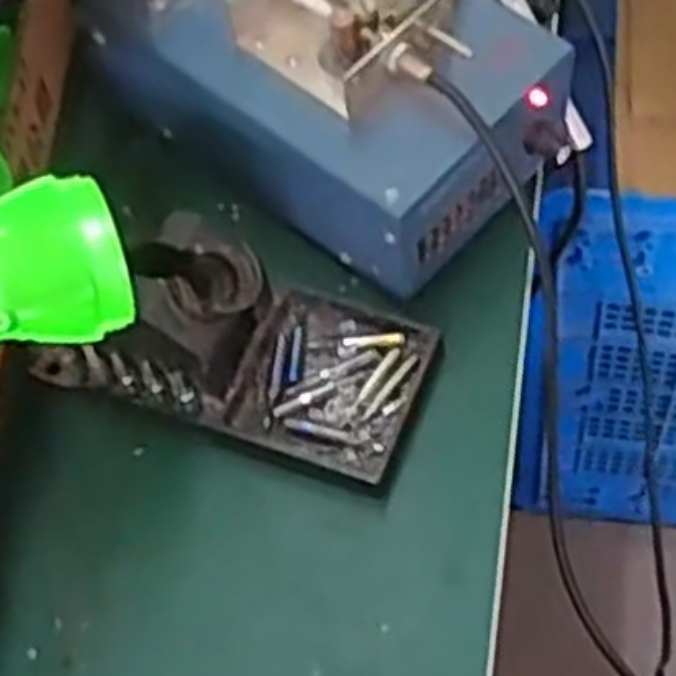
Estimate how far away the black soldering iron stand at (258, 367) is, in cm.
45.2
